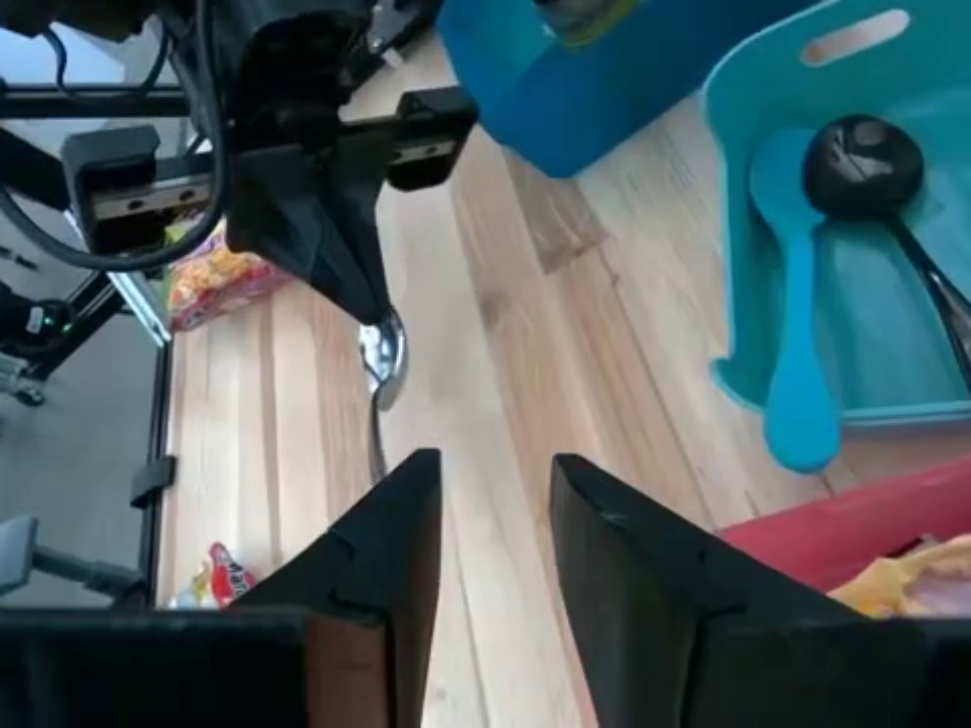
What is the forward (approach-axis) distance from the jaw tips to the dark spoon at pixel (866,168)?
about 15.5 centimetres
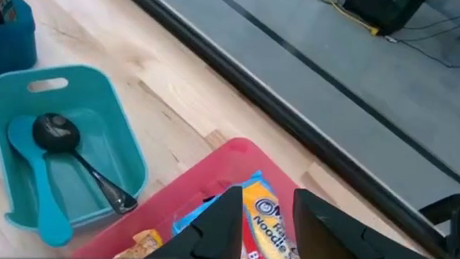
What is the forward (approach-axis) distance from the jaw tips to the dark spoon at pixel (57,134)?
about 17.7 centimetres
